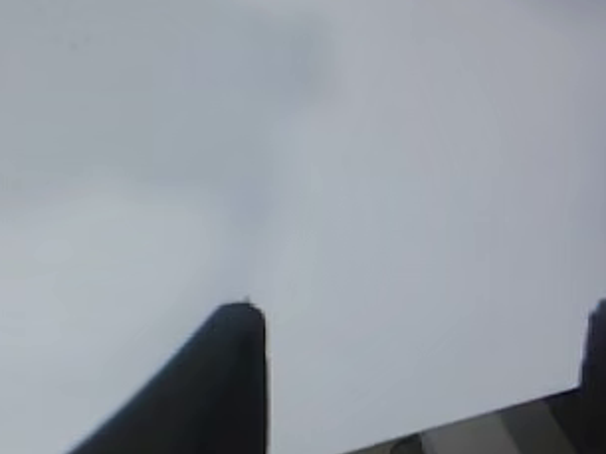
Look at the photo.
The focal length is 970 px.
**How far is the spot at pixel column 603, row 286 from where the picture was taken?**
251 mm

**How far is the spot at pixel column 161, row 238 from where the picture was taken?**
247 mm

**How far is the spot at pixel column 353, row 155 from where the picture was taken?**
243 mm

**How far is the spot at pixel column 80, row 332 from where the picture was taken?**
253 mm

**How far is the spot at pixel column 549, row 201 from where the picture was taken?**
246 mm

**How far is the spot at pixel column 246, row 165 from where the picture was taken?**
243 mm

